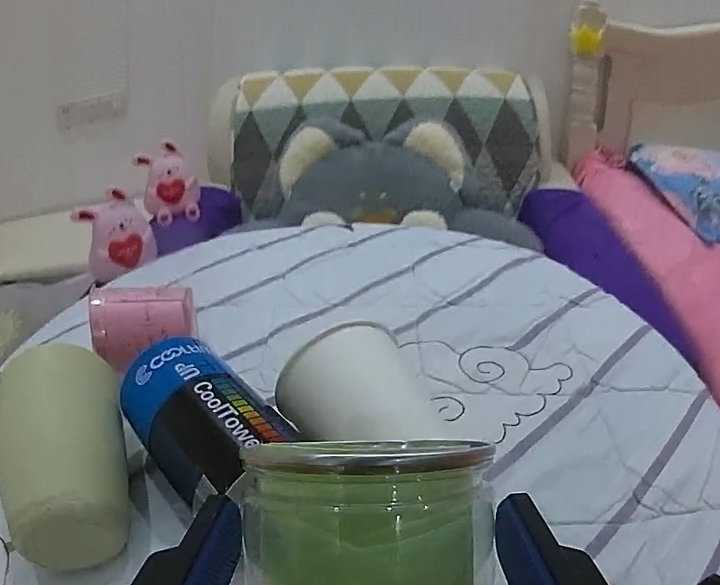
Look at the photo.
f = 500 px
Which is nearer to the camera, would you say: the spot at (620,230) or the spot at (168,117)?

the spot at (620,230)

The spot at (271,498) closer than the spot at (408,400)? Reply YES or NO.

YES

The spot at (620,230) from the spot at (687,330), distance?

0.314 meters

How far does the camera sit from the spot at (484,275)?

0.410 meters

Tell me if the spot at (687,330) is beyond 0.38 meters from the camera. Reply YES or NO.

YES

